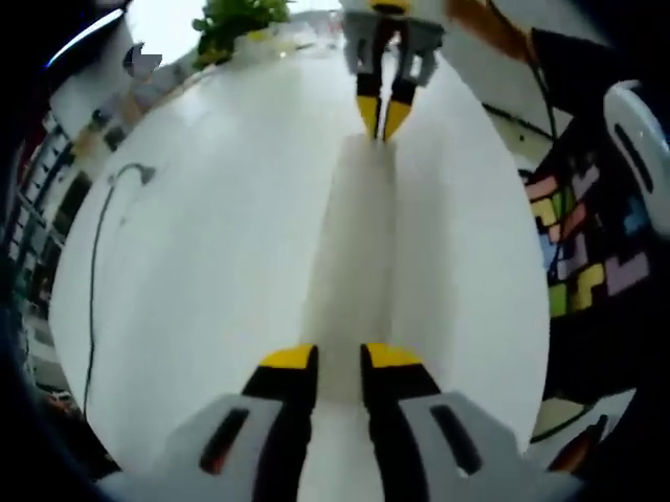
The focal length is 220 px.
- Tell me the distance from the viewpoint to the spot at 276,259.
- 18.2 cm
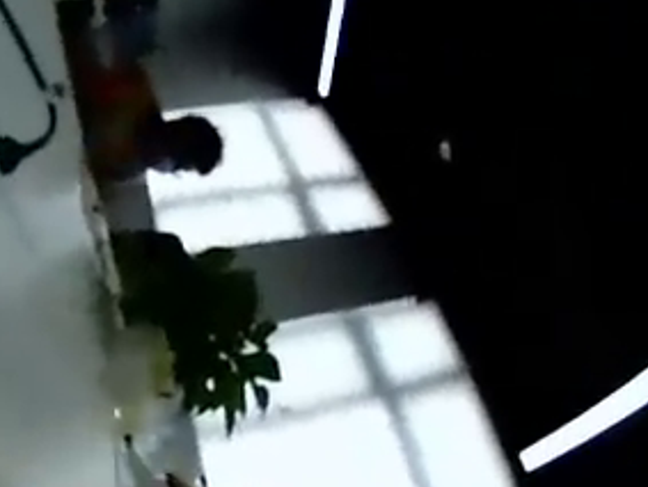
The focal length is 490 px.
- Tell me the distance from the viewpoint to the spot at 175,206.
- 338.6 cm
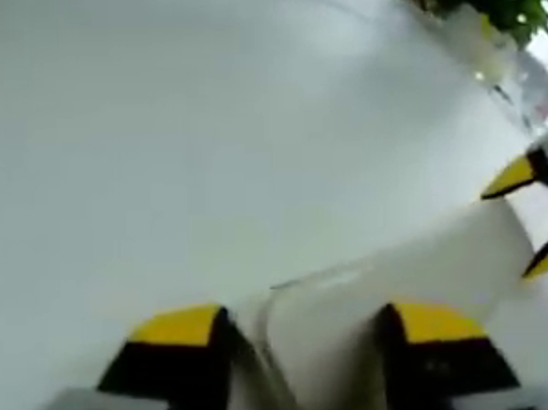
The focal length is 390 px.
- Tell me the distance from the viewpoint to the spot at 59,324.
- 10.0 cm
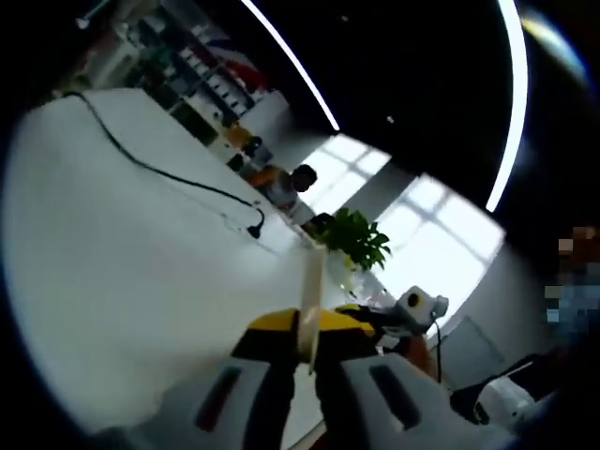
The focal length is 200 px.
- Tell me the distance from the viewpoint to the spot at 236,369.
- 5.5 cm
